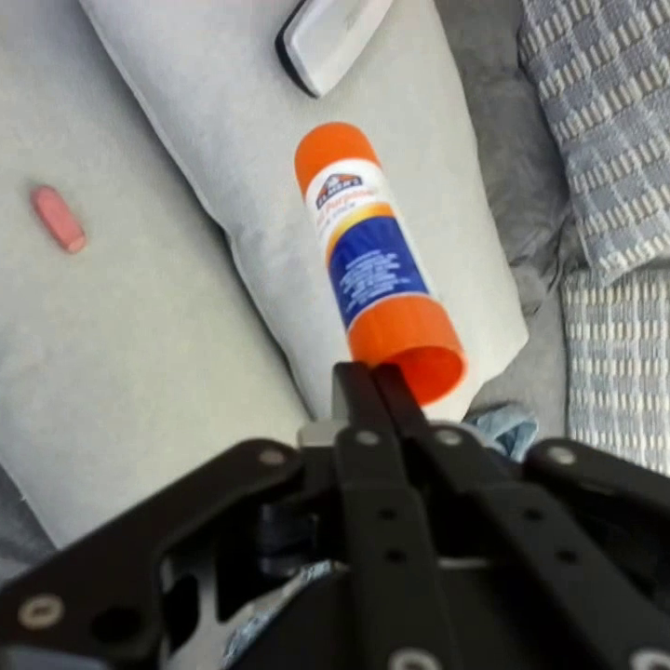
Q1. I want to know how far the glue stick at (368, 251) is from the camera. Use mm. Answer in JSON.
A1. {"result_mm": 187}

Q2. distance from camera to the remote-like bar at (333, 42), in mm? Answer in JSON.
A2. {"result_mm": 536}

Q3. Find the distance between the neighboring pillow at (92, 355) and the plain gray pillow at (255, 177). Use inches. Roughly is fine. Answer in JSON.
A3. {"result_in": 9}

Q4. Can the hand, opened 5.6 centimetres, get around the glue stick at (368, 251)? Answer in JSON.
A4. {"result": true}

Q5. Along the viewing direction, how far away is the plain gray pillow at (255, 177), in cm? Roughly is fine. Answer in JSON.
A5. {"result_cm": 59}

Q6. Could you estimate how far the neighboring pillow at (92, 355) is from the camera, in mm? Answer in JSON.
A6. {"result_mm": 622}

